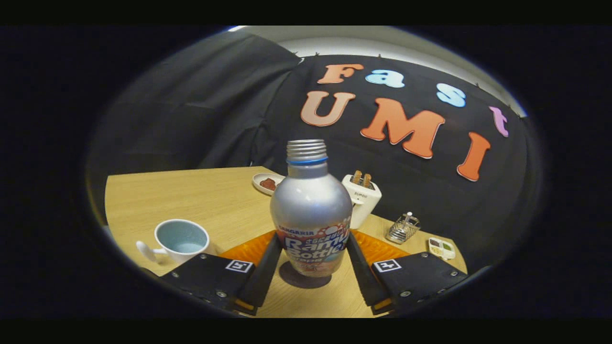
What distance separates the spot at [429, 187] from the camera?

approx. 53.3 cm

how far away is the silver bottle located at [311, 220] from the toaster located at [362, 198]

approx. 36.4 cm

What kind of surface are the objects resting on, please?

A light wooden tabletop.

Find which of the wooden table located at [201, 200] and the point located at [378, 248] lies farther from the camera.

the wooden table

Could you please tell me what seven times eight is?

Seven times eight is fifty-six.

I want to know how far the spot at [287, 283] is from the spot at [196, 102].

approx. 80.1 cm

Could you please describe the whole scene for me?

A gripper's two dark jaws, with orange parts, are on either side of a metallic bottle with a threaded, open top. Around it are a light-coloured cup, a white toaster with bread in it, a small dish and a few other small items. Behind them hangs a black cloth with large colourful letters on it.

